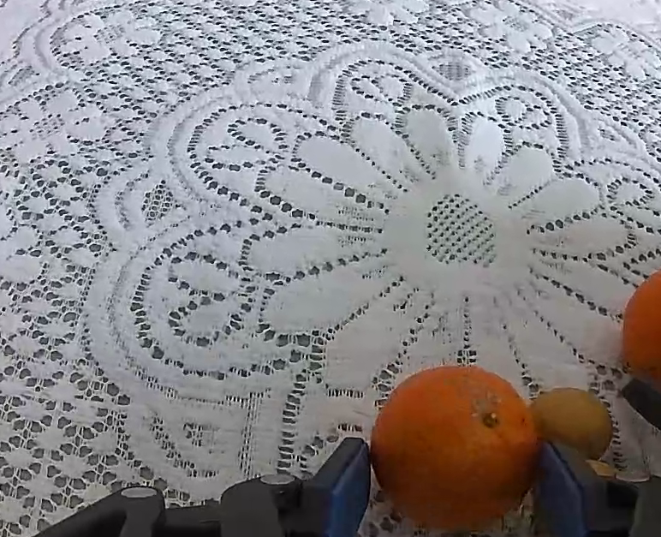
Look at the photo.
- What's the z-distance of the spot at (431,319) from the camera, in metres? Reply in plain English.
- The spot at (431,319) appears at a camera distance of 0.207 metres.
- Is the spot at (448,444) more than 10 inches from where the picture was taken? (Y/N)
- N
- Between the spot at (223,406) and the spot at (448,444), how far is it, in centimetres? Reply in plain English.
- The direct distance between the spot at (448,444) and the spot at (223,406) works out to 7.2 centimetres.
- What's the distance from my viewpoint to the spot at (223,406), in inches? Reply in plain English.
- The distance from the camera to the spot at (223,406) is 7.2 inches.
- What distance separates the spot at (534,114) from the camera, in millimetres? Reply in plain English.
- From the viewpoint of this photo, the spot at (534,114) is 284 millimetres away.
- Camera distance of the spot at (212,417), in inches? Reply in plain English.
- The spot at (212,417) sits 7.1 inches from the camera.
